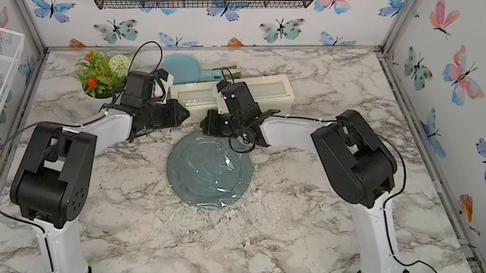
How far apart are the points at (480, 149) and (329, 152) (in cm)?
55.4
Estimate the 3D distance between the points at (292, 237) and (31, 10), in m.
0.99
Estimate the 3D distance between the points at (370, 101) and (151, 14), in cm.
72.5
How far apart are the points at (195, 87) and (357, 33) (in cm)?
61.1
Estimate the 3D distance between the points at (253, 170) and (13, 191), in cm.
60.1
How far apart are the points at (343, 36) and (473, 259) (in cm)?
70.8
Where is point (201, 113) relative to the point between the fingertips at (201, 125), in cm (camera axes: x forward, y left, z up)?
-3.8, -0.2, 3.7
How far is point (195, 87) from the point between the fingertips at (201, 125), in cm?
10.7
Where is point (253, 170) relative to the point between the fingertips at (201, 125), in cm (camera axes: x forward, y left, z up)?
-6.8, -13.5, -11.0
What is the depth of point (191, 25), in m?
1.22
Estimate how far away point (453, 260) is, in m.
0.81
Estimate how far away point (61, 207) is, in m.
0.50
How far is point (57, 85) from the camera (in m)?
1.16
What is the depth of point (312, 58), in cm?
121.5
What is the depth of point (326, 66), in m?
1.19
